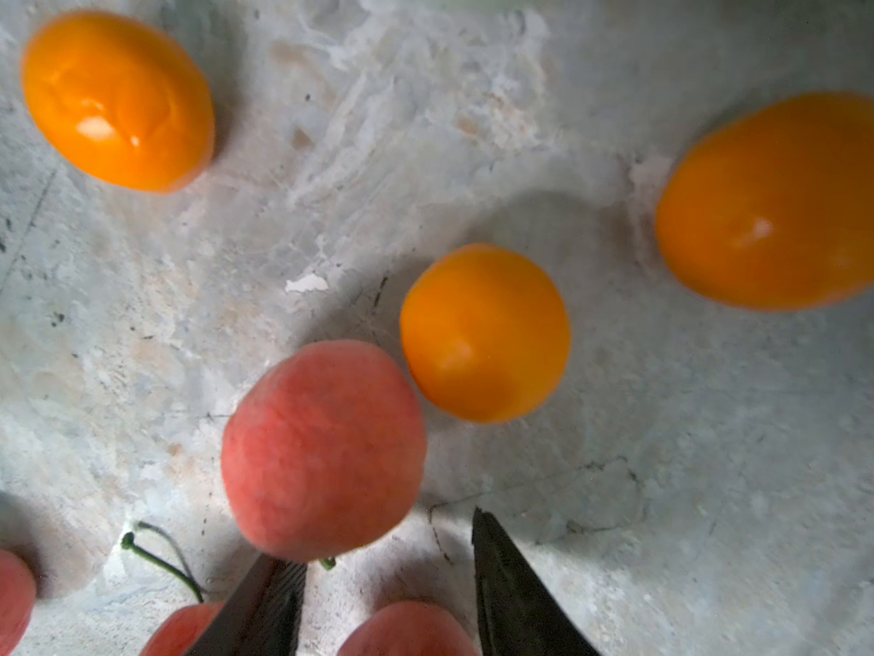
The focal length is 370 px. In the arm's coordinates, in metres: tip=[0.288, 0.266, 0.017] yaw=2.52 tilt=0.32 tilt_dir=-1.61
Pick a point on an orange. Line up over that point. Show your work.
Orange: pixel (114, 89)
Going straight down, the gripper lands at: (389, 503)
Offset right in the image ≈ -0.044 m
Offset up in the image ≈ 0.093 m
Image right, in the arm's axes = (cos(yaw), sin(yaw)) = (cos(2.52), sin(2.52)) = (-0.813, 0.582)
Image up, in the arm's axes = (-sin(yaw), cos(yaw)) = (-0.582, -0.813)
Move = offset right × image right + offset up × image up = -0.044 × (-0.813, 0.582) + 0.093 × (-0.582, -0.813) = (-0.018, -0.101) m
Target = tip + move = (0.288, 0.266) + (-0.018, -0.101) = (0.270, 0.165) m
Length of the move = √((-0.018)² + (-0.101)²) = 0.103 m
Lined up before the move (within 0.02 m)? 0.103 ≥ 0.02, so no
